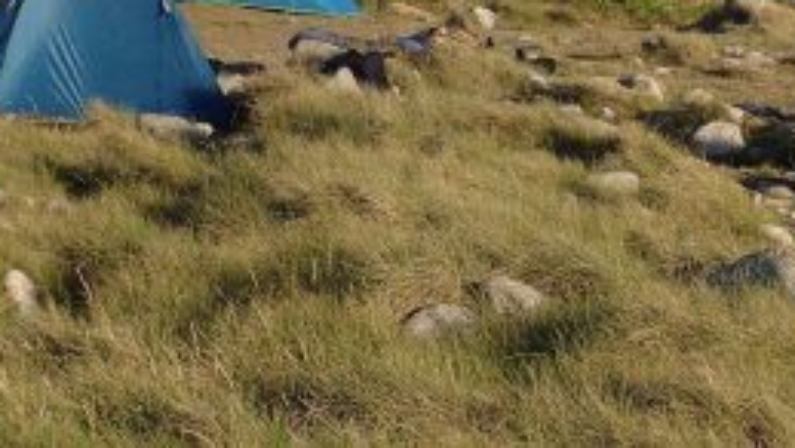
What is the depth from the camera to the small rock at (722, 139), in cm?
1260.9
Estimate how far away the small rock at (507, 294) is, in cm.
739.1
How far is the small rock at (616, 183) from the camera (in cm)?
1032.8
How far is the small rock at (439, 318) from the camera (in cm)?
703.9
